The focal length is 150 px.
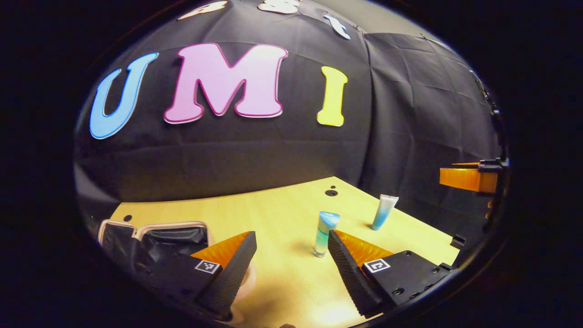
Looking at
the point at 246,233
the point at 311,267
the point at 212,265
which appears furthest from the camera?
the point at 311,267

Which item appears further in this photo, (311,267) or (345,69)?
(345,69)

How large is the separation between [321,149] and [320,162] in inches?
2.84

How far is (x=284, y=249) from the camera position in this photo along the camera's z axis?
0.983 ft

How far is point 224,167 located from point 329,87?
0.53 metres

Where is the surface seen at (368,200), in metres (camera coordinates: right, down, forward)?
(0.294, 0.151, 0.518)

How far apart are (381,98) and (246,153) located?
833 mm

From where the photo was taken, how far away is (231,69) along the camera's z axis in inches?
11.65

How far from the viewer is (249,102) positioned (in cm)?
38.0

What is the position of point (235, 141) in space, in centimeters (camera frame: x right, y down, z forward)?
(-18.1, -8.8, 42.3)

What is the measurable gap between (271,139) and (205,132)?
219 mm

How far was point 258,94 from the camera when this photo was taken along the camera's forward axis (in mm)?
381

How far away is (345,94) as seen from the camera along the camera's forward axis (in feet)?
1.87

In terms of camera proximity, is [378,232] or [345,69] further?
[345,69]

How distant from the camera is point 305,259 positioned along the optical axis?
0.27 m

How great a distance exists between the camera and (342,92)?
0.56 m

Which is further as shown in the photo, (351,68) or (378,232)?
(351,68)

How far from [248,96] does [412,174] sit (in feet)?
2.93

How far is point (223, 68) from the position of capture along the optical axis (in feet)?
0.93

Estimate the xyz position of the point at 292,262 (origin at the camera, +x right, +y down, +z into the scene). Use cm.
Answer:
(-0.4, 23.8, 26.1)

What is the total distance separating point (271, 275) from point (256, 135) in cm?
43.8

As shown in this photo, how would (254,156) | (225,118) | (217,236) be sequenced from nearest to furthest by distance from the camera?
(217,236), (225,118), (254,156)

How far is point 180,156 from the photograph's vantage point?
1.145ft
